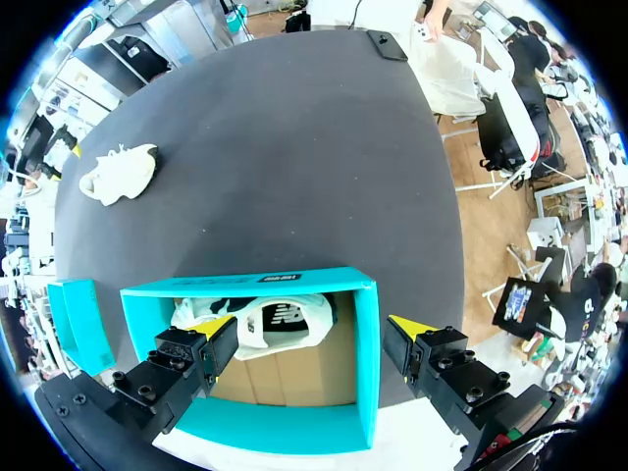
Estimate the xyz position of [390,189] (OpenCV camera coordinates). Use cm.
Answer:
(13.8, -9.0, 34.3)

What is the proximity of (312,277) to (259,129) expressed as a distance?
29.8 cm

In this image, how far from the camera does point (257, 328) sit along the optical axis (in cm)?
24.2

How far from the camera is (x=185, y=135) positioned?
14.28 inches

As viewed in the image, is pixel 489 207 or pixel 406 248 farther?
pixel 489 207

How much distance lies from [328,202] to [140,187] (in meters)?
0.429

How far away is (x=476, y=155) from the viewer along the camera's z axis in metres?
1.093

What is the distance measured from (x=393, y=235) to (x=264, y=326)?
260 mm

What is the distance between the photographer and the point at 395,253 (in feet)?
1.113

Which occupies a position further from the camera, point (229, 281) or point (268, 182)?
point (268, 182)

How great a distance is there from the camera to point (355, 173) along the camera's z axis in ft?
1.135

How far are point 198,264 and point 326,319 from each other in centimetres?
26.3

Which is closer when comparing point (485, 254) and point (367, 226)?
point (367, 226)

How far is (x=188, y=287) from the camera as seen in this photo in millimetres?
237

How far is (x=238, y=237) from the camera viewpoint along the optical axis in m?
0.351

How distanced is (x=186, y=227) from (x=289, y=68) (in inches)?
16.60

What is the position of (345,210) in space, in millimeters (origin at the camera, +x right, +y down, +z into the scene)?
(57, -51, 345)

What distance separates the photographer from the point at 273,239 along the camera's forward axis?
34.8cm

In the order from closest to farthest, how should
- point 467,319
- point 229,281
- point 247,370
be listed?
1. point 229,281
2. point 247,370
3. point 467,319

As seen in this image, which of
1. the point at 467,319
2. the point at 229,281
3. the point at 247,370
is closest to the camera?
the point at 229,281

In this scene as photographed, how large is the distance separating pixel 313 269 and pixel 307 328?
0.099 m

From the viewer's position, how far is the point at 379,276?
0.339m

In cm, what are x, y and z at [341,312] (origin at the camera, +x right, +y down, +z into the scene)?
(5.1, 12.3, 33.6)
